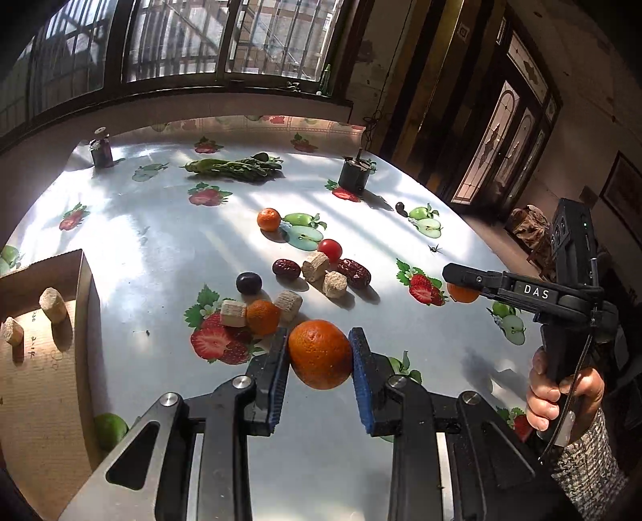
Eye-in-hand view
Which object, the surface at (436, 77) or the surface at (348, 396), has more distance to the camera? surface at (436, 77)
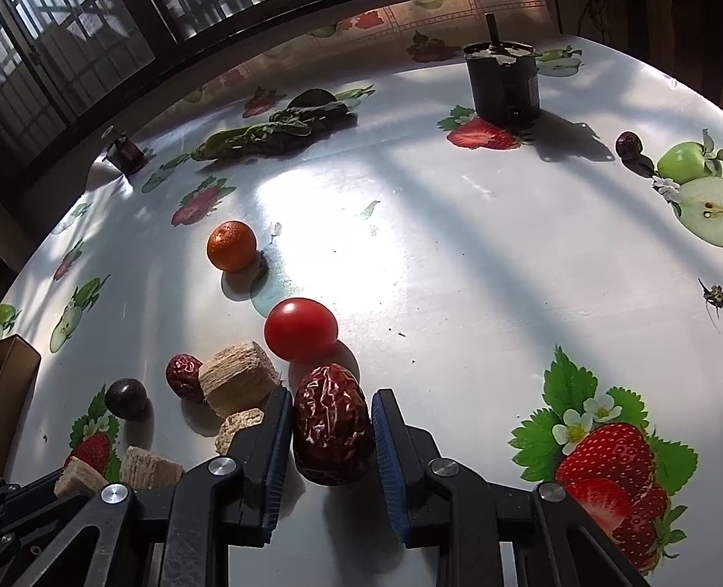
Which object, the surface at (499, 461) or the surface at (78, 364), has more distance to the camera? surface at (78, 364)
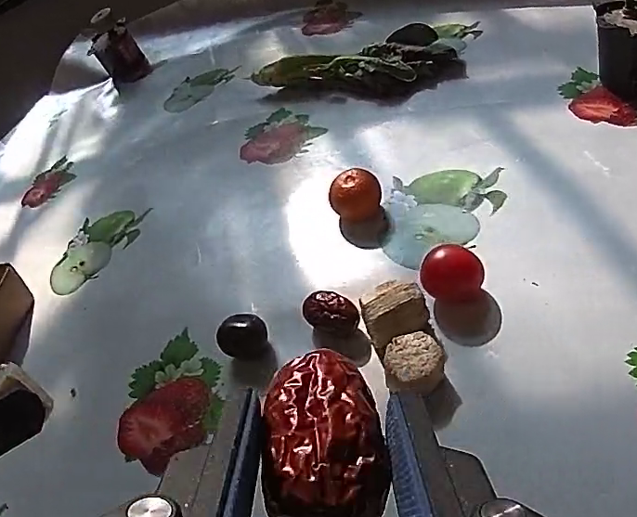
Which object, the surface at (613, 241) or the surface at (218, 144), has more distance to the camera? surface at (218, 144)
